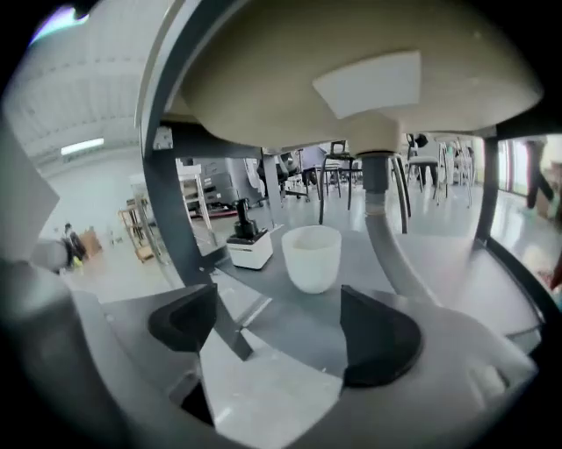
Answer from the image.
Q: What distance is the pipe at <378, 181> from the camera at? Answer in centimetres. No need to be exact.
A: Roughly 15 cm.
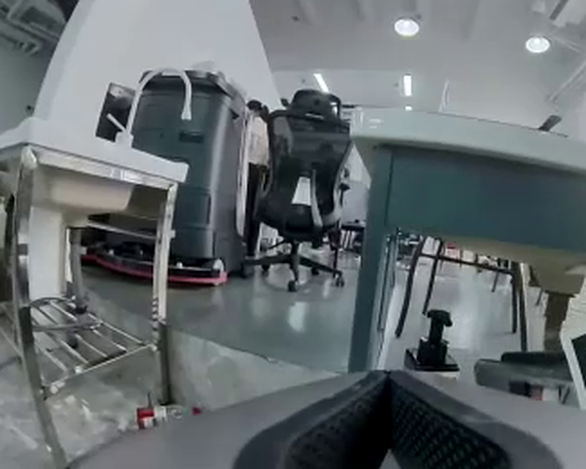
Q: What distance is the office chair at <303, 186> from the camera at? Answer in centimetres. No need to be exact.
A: Roughly 156 cm.
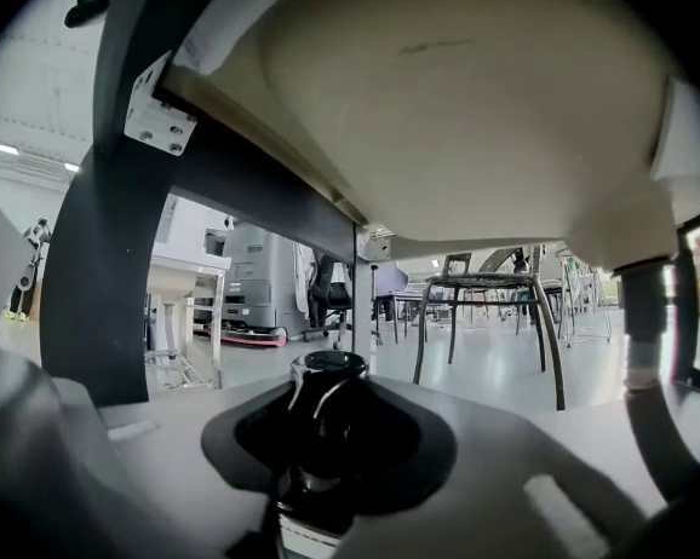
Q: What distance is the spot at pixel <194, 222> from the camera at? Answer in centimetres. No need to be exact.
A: Roughly 108 cm.
